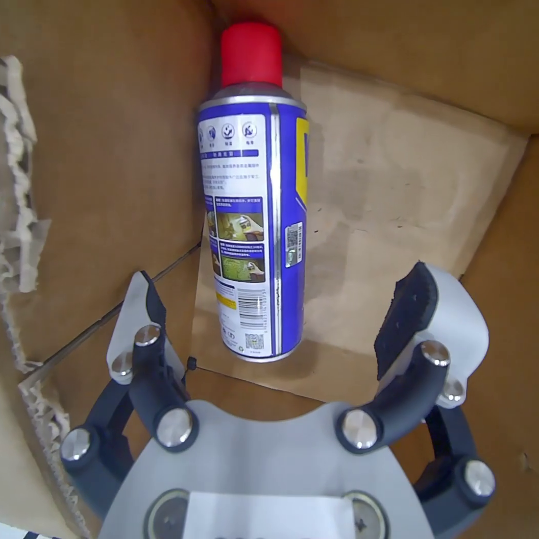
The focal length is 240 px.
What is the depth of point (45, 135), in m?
0.067
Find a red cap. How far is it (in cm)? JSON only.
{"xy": [251, 55], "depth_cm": 11.9}
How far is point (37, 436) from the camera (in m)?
0.080
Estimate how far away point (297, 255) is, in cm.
15.0
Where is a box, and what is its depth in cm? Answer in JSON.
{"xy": [428, 101], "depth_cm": 14.8}
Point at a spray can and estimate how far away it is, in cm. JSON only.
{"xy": [253, 129], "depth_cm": 11.5}
